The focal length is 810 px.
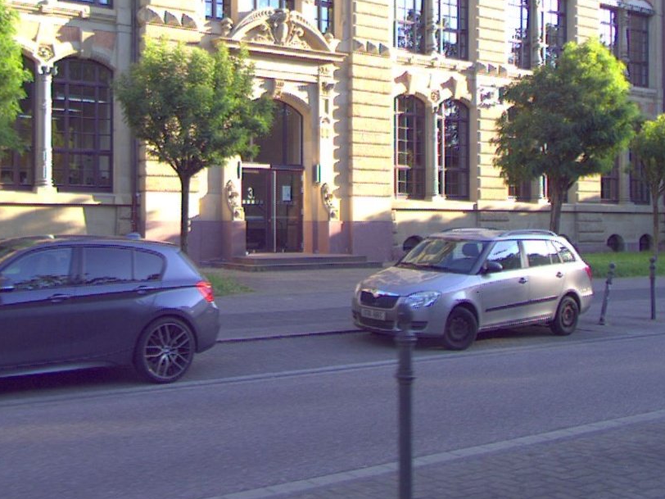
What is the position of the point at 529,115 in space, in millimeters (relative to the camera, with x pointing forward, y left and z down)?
(22515, -5208, -3508)

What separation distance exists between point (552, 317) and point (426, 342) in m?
2.83

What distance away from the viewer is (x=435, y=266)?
443 inches

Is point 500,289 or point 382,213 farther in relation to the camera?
point 382,213

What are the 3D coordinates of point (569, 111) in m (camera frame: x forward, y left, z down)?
(22.58, -6.26, -3.58)

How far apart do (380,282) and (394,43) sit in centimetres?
1896

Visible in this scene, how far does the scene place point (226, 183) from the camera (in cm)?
2303

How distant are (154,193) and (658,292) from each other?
12321mm

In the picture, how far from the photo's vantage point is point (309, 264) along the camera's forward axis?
71.8 feet

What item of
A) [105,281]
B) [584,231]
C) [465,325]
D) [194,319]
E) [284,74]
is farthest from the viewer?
[584,231]

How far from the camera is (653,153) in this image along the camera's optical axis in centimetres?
2710

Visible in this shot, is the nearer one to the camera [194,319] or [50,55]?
[194,319]

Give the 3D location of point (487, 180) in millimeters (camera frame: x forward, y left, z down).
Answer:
(30763, -5596, -2474)

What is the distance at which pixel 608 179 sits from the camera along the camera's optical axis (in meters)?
40.2

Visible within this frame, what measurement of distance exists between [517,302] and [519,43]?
90.0 ft

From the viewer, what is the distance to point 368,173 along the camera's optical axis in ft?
87.1

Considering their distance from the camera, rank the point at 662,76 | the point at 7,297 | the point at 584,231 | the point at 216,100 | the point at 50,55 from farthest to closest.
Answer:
1. the point at 662,76
2. the point at 584,231
3. the point at 50,55
4. the point at 216,100
5. the point at 7,297

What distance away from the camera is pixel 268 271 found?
19.5 m

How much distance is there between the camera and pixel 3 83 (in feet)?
45.3

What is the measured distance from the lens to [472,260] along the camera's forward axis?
1142cm

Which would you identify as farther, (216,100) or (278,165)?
(278,165)

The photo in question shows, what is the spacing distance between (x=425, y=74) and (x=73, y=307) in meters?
23.0

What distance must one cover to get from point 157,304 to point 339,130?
723 inches
